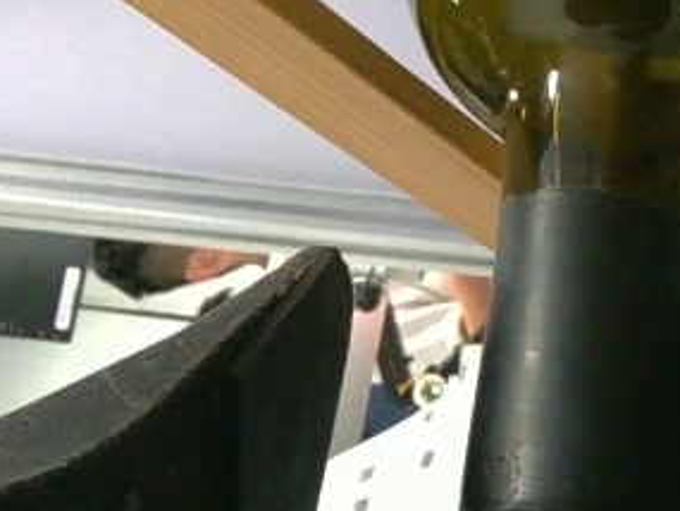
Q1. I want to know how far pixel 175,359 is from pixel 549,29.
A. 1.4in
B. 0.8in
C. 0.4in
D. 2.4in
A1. D

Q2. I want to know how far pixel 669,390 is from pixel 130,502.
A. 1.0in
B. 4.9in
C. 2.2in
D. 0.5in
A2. C

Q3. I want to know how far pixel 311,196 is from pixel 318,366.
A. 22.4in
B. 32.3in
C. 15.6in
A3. A

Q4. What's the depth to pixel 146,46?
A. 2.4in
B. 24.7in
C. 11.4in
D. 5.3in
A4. B

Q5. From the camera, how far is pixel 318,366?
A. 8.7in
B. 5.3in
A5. B

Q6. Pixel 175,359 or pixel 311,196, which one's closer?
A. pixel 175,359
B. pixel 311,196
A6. A

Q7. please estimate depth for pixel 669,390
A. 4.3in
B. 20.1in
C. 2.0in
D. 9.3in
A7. A

